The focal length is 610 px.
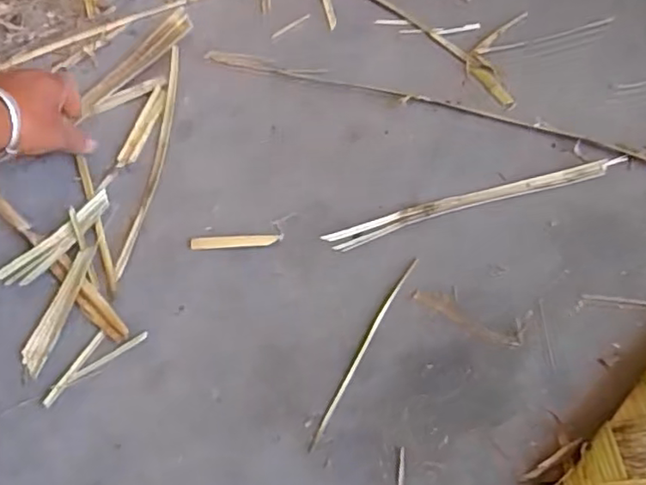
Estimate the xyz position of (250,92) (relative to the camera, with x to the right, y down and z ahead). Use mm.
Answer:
(-74, -152, 620)

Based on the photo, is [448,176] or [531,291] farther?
[448,176]

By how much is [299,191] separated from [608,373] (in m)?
0.289

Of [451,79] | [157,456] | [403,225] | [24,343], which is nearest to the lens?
[157,456]

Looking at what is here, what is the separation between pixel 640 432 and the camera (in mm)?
393

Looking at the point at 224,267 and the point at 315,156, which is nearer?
the point at 224,267

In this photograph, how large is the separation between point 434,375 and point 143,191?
0.975ft

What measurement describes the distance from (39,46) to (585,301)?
600 millimetres

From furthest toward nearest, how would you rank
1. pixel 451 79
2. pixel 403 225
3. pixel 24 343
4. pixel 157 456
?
pixel 451 79, pixel 403 225, pixel 24 343, pixel 157 456

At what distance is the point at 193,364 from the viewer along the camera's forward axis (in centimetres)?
45.5

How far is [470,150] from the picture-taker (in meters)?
0.570

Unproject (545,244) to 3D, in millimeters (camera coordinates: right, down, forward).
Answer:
(188, 2, 516)

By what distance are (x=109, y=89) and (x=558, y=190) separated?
0.448 meters

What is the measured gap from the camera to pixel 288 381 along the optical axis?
1.464 ft

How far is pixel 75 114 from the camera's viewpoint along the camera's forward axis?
594 mm

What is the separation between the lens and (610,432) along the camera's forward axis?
15.70 inches

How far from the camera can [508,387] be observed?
0.444 m

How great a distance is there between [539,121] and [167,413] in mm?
426

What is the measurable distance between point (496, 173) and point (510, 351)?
17.5cm

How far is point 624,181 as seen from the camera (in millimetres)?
545

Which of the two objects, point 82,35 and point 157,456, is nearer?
point 157,456

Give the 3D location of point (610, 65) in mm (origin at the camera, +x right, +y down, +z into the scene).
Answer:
(300, -185, 638)

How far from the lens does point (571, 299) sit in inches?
19.17
